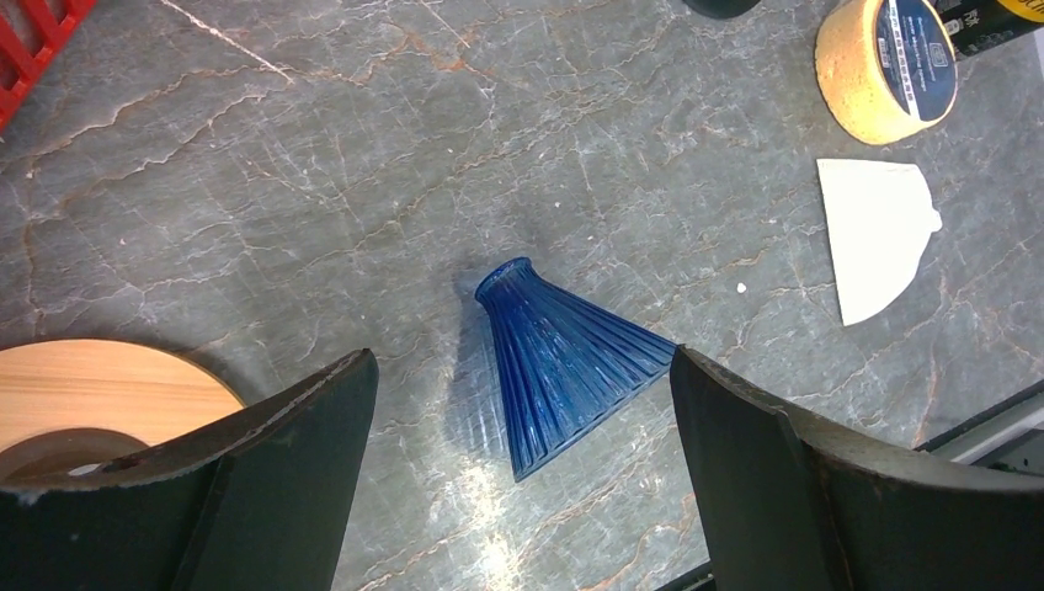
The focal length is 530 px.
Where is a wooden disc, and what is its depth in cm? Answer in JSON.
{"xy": [78, 384], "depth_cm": 17.5}
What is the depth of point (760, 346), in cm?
33.8
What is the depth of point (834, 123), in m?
0.389
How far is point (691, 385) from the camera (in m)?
0.130
